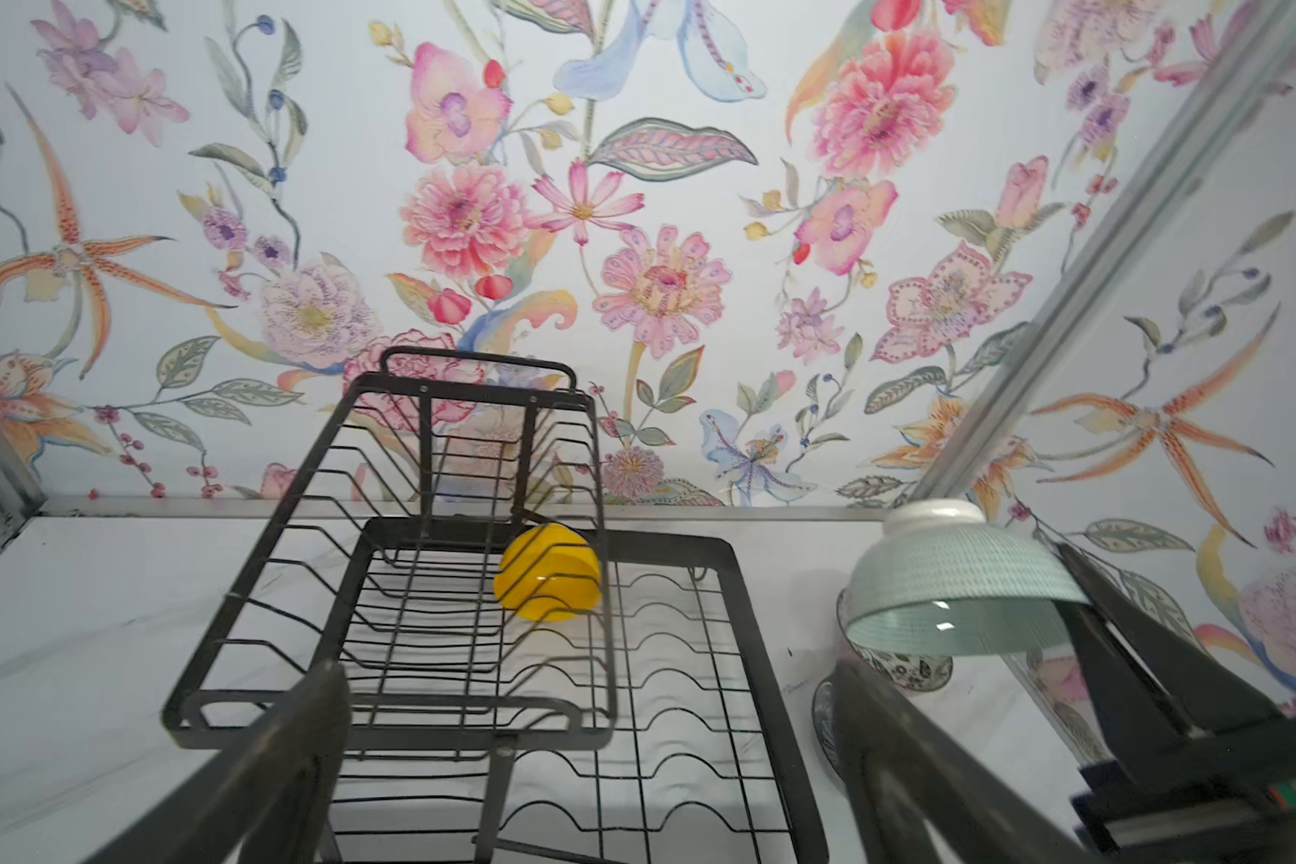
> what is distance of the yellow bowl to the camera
The yellow bowl sits about 51.0 cm away.
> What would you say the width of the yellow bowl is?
About 9.8 cm across.
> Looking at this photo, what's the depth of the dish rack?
24.3 cm or so.
